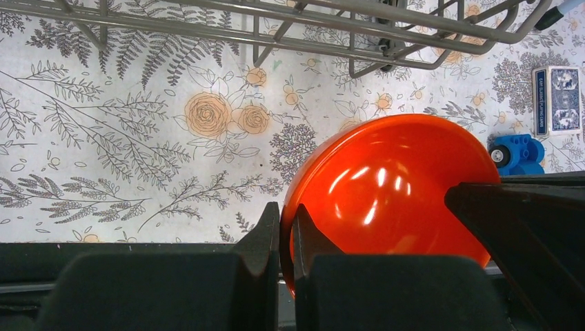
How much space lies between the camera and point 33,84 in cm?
22.0

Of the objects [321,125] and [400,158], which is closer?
[400,158]

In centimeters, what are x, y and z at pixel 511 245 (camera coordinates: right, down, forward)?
(9.6, 3.4, 13.0)

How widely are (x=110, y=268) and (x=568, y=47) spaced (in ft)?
1.921

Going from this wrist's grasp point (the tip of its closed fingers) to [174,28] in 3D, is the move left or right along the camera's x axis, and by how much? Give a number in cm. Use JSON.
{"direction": "left", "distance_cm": 6.8}

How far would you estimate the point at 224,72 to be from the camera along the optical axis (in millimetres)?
265

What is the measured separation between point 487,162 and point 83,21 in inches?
8.73

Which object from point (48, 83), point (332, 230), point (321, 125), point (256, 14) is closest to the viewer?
point (256, 14)

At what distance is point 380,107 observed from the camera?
1.041ft

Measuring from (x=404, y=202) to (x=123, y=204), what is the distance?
215 millimetres

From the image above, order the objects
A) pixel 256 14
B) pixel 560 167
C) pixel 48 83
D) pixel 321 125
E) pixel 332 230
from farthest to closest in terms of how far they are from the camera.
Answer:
1. pixel 560 167
2. pixel 321 125
3. pixel 48 83
4. pixel 332 230
5. pixel 256 14

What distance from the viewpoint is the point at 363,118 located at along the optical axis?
1.020ft

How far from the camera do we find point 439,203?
0.542 feet

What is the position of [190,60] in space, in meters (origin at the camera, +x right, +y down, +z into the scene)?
(-0.089, -0.094, 0.255)

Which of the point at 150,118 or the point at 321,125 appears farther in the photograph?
the point at 321,125

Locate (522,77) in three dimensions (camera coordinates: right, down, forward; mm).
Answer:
(301, -120, 386)

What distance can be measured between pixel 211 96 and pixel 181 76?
29 mm

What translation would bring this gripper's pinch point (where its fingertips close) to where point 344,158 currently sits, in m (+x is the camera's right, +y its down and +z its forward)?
(0.029, -0.024, 0.008)

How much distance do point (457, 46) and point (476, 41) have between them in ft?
0.787

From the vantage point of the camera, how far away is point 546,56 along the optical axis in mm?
400

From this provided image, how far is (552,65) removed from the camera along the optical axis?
1.328 feet

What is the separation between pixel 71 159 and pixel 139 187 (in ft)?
0.174

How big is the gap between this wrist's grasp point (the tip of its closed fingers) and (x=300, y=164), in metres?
0.143

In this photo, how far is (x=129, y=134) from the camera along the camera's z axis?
24.1 centimetres

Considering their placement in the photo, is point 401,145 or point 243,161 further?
point 243,161

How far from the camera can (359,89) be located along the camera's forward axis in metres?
0.309

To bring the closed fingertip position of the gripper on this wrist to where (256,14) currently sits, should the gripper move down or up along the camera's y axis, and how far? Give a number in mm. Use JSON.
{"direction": "up", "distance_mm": 93}
